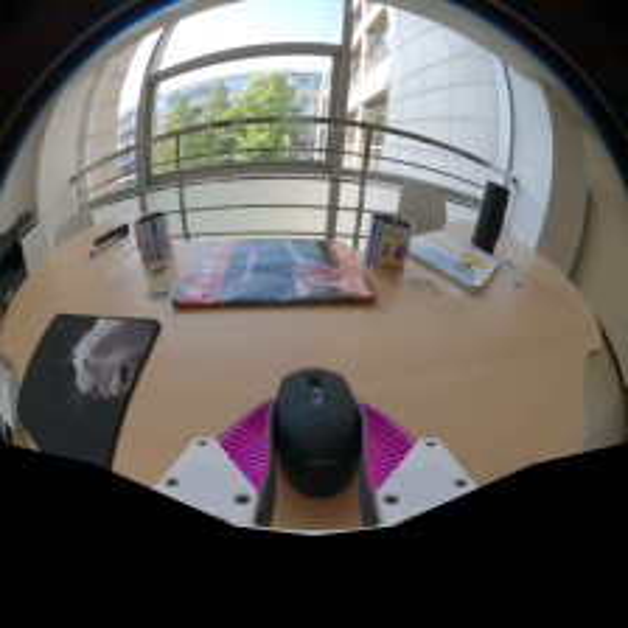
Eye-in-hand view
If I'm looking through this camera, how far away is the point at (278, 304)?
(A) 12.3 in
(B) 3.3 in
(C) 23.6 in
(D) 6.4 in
A
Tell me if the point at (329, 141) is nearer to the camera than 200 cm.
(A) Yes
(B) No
A
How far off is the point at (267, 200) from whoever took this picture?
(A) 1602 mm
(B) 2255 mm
A
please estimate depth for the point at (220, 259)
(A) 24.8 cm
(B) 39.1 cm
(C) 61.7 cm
B
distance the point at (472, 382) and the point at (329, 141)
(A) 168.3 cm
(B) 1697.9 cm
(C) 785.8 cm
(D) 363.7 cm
A
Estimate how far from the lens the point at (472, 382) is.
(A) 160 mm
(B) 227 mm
B
